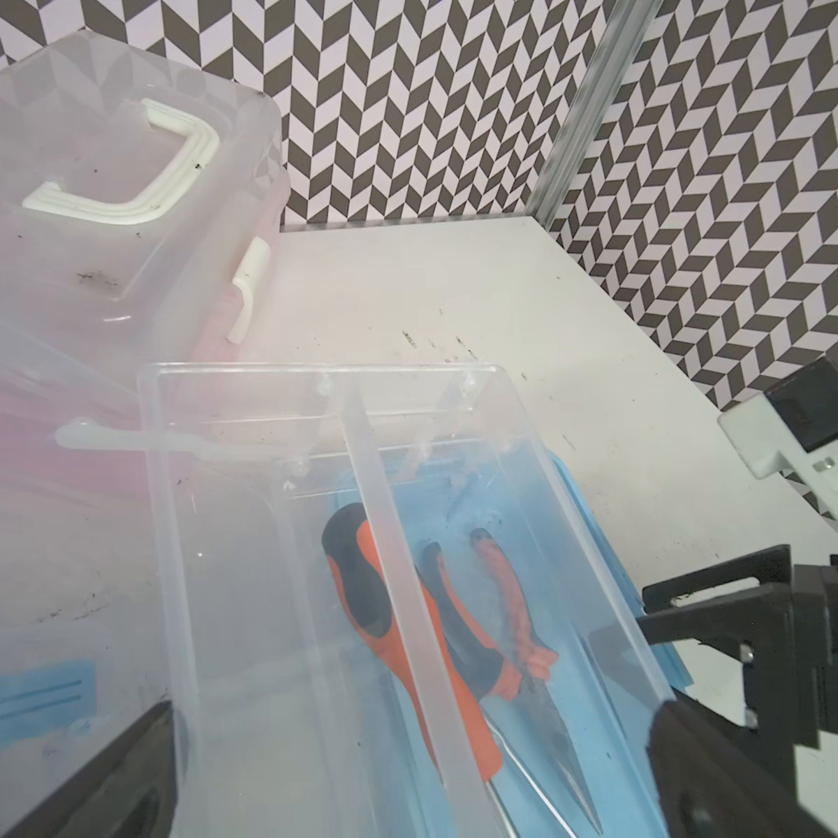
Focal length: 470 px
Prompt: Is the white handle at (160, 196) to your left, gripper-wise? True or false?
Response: true

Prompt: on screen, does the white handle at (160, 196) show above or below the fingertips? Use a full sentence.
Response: The white handle at (160, 196) appears above the fingertips in the frame.

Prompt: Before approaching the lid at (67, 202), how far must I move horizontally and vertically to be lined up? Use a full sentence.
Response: For a straight-on approach to the lid at (67, 202), shift the end effector 146 millimetres to the left and 82 millimetres up.

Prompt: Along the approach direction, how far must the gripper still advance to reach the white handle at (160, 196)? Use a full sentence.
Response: Projected onto the approach axis, the distance from the fingertips to the white handle at (160, 196) comes to 199 millimetres.

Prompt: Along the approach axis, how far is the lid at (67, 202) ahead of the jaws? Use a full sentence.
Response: Moving straight along its axis, the tool tip reaches the level of the lid at (67, 202) after 176 millimetres.

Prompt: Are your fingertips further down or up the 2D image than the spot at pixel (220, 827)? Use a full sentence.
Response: In the 2D image, the fingertips appear further up.

